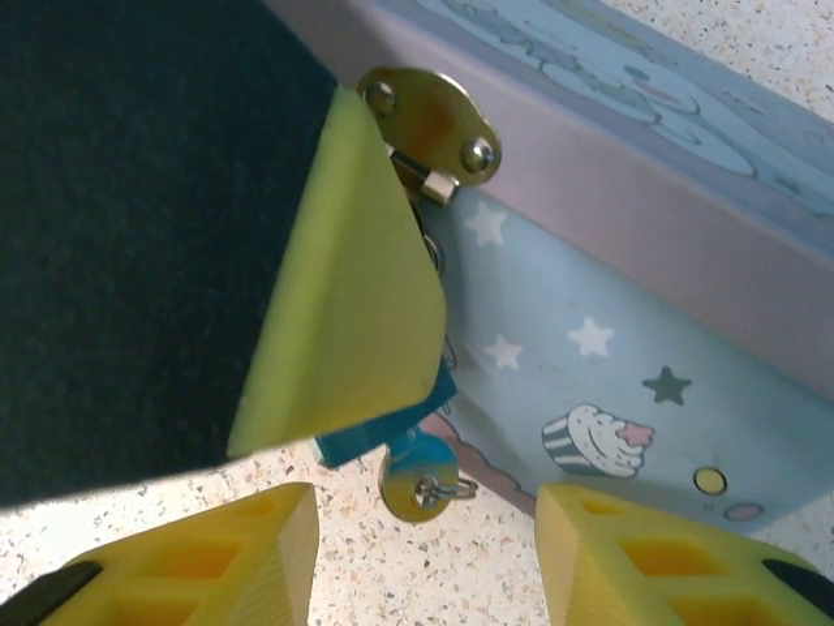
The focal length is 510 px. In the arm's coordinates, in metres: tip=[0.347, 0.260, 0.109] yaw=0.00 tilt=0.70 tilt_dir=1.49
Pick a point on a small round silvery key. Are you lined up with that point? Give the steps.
Small round silvery key: pixel (417, 485)
Spot straight below the gripper: (426, 507)
Error right in the picture ~ -0.002 m
Error up in the picture ~ 0.004 m
Picture right, in the arm's axes = (cos(yaw), sin(yaw)) = (cos(0.00), sin(0.00)) = (1.000, 0.000)
Picture up, in the arm's axes = (-sin(yaw), cos(yaw)) = (0.000, 1.000)
Move = error right * picture right + error up * picture up = -0.002 * (1.000, 0.000) + 0.004 * (0.000, 1.000) = (-0.002, 0.004) m
Goal = tip + move = (0.347, 0.260) + (-0.002, 0.004) = (0.345, 0.264) m
Distance to move = sqrt((-0.002)**2 + 0.004**2) = 0.004 m
Lined up (within 0.02 m)? 0.004 < 0.02, so yes
